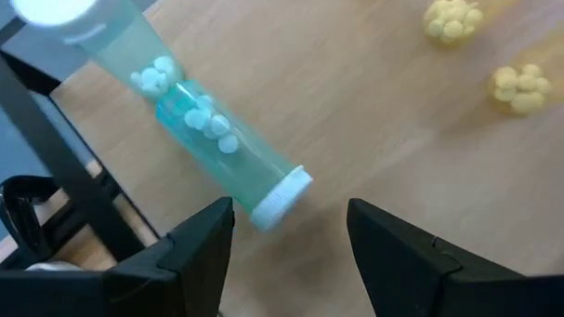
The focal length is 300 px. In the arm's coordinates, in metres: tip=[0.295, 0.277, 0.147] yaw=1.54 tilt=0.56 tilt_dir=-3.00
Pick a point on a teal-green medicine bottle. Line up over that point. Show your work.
Teal-green medicine bottle: at (94, 19)
Spot straight below the gripper: (296, 213)
Offset right in the image ≈ -0.048 m
Offset up in the image ≈ 0.048 m
Image right, in the arm's axes = (cos(yaw), sin(yaw)) = (cos(1.54), sin(1.54)) = (0.031, 1.000)
Image up, in the arm's axes = (-sin(yaw), cos(yaw)) = (-1.000, 0.031)
Move = offset right × image right + offset up × image up = -0.048 × (0.031, 1.000) + 0.048 × (-1.000, 0.031) = (-0.049, -0.047) m
New position = tip + move = (0.295, 0.277) + (-0.049, -0.047) = (0.246, 0.230) m
Distance to move = √((-0.049)² + (-0.047)²) = 0.068 m
Lined up to begin with (within 0.02 m)? 0.068 ≥ 0.02, so no
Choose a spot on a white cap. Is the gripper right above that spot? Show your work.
White cap: at (269, 212)
Spot straight below the gripper: (296, 213)
Offset right in the image ≈ -0.008 m
Offset up in the image ≈ 0.000 m
Image right, in the arm's axes = (cos(yaw), sin(yaw)) = (cos(1.54), sin(1.54)) = (0.031, 1.000)
Image up, in the arm's axes = (-sin(yaw), cos(yaw)) = (-1.000, 0.031)
Move = offset right × image right + offset up × image up = -0.008 × (0.031, 1.000) + 0.000 × (-1.000, 0.031) = (0.000, -0.008) m
New position = tip + move = (0.295, 0.277) + (0.000, -0.008) = (0.295, 0.269) m
Distance to move = √(0.000² + (-0.008)²) = 0.008 m
Lined up (within 0.02 m)? 0.008 < 0.02, so yes
